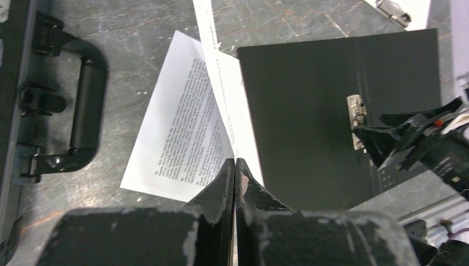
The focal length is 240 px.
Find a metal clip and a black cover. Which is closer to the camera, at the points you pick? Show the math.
Metal clip: at (357, 109), depth: about 43.7 cm
Black cover: at (303, 76), depth: about 38.8 cm
Depths: 38.8 < 43.7
Closer to the camera: black cover
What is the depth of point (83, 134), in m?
0.250
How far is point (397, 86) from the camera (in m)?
0.483
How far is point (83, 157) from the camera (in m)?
0.250
